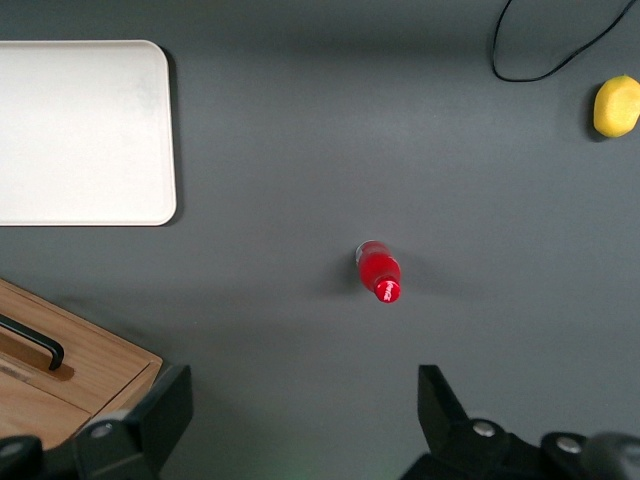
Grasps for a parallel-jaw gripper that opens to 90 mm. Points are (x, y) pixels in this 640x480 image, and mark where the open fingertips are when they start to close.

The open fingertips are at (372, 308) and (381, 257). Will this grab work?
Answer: Yes

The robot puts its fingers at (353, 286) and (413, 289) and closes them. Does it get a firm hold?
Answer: Yes

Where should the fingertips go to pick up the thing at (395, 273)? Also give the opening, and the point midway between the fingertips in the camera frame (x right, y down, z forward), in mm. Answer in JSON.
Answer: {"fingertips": [[363, 290], [402, 268]], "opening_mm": 52, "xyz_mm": [69, 46, 459]}

